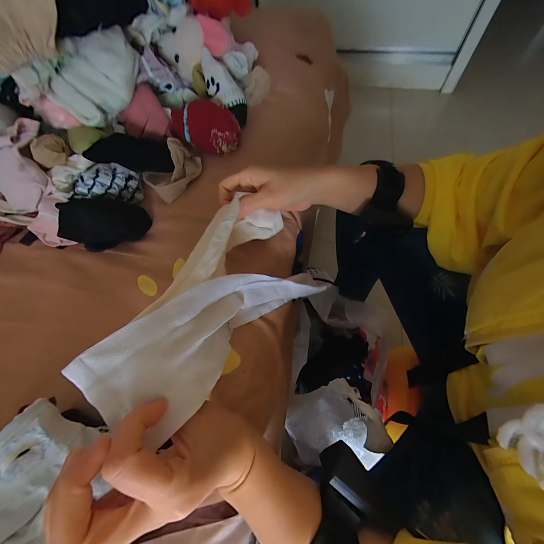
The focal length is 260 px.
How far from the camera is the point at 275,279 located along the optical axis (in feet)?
1.033

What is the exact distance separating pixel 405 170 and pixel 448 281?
19.2 cm

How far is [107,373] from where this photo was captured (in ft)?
0.551

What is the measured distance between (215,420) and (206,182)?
323 mm

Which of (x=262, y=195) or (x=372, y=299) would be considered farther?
(x=372, y=299)

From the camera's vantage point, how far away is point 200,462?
6.43 inches

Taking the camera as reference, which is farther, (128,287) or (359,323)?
(359,323)

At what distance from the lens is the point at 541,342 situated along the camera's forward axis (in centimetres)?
18.9

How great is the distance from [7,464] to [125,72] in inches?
17.54

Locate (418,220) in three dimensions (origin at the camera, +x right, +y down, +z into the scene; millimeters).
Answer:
(207, -73, 362)

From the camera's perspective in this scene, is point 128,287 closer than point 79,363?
No

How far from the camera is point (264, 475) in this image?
0.667ft

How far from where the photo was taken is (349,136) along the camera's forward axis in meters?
1.355

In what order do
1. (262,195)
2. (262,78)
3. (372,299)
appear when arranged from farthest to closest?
(372,299), (262,78), (262,195)

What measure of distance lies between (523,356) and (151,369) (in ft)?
0.927

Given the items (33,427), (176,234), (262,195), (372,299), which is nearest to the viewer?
(33,427)

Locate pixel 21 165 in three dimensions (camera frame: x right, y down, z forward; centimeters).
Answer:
(-31.7, -13.5, 32.3)

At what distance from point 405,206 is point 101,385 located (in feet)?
1.262

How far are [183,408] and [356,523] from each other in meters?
0.177

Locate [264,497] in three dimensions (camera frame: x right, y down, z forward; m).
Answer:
(-0.006, 0.176, 0.198)

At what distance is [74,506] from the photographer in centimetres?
12.6

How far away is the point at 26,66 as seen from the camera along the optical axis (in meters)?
0.311

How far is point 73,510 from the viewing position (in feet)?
0.410
